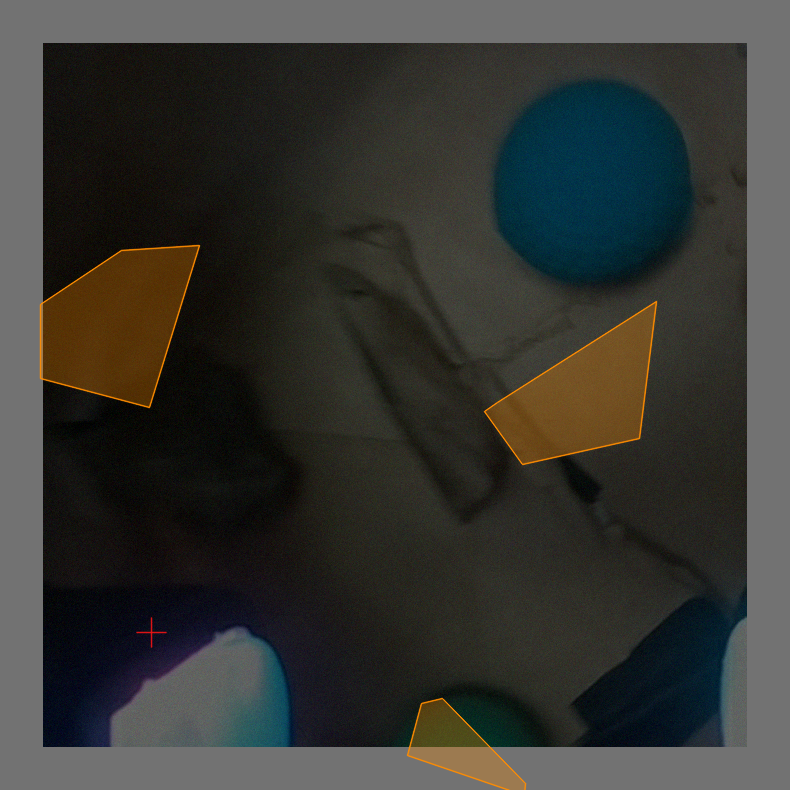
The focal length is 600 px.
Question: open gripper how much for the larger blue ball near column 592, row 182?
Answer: around 3.9cm

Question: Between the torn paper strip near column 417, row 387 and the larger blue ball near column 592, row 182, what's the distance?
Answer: around 5.5cm

